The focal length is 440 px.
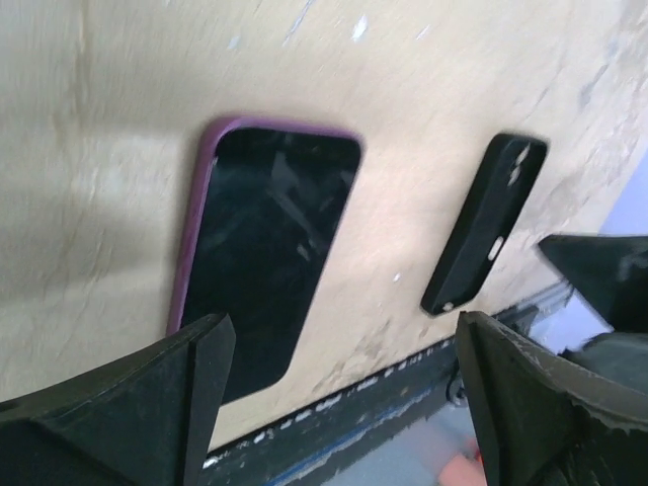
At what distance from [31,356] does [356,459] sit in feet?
1.074

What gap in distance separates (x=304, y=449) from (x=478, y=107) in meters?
0.266

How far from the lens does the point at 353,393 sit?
336 mm

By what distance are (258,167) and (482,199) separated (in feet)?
0.609

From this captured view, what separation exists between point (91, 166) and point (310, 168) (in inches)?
3.00

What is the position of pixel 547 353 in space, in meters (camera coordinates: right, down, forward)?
(0.053, 0.026, 0.097)

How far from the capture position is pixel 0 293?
0.136 m

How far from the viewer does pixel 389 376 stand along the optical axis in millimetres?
365

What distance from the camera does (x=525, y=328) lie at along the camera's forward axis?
0.577 m

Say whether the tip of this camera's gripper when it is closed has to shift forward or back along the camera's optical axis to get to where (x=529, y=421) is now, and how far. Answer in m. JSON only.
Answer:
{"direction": "back", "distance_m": 0.063}

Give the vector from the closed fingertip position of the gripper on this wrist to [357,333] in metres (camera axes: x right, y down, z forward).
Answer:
(0.016, 0.035, 0.145)

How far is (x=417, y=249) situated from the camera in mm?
286

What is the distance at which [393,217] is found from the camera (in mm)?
248

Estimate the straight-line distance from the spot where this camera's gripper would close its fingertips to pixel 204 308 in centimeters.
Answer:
6.5

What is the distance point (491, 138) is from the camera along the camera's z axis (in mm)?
275

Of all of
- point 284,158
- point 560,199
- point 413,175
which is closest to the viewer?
point 284,158

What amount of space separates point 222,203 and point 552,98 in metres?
0.263

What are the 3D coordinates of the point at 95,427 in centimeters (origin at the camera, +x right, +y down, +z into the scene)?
(-3.8, 3.1, 7.7)

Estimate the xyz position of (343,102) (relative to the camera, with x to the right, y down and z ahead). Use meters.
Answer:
(0.008, -0.058, 0.180)

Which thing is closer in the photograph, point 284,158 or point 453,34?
point 284,158

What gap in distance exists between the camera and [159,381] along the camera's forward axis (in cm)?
9.9

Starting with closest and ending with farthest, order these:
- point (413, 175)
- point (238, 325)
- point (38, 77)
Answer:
1. point (38, 77)
2. point (238, 325)
3. point (413, 175)

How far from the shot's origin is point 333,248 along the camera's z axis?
0.227m

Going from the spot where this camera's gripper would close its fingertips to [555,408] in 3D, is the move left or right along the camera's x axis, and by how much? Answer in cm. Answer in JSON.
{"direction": "right", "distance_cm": 3.3}

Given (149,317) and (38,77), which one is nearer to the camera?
(38,77)

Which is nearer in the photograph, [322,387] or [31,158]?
[31,158]
